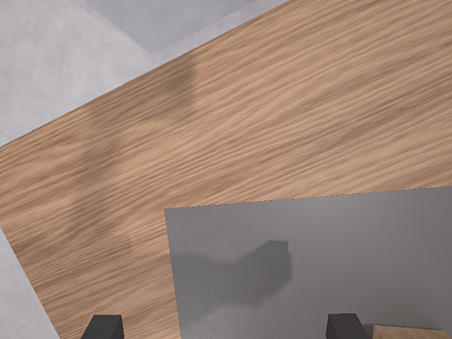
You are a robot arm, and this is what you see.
What's the left-right and up-down distance between where the gripper is pointing and the surface at (383,89), in cm? Leave out the unit. Use signs: + is right and up.

+8.2, +7.9

How far ahead of your fingertips is the surface at (138,291), counting only the way the gripper faces, in cm? Leave out the unit.

6.2

How far forward until the jaws are level with the surface at (271,73), in cm? Leave out the unit.

7.8

What left-right and up-down translation of the end effector aligns it with the surface at (271,73), leaving depth alone, in cm? Leave out the unit. Positive means right and up.

+2.5, +8.7

How far do I shift left or right to line up with the surface at (138,291), in cm? Leave out the unit. Use signs: + is right.

-5.3

In the approach direction, what's the distance between the fingertips and the surface at (383,89), in cm? Leave out the unit.

7.1

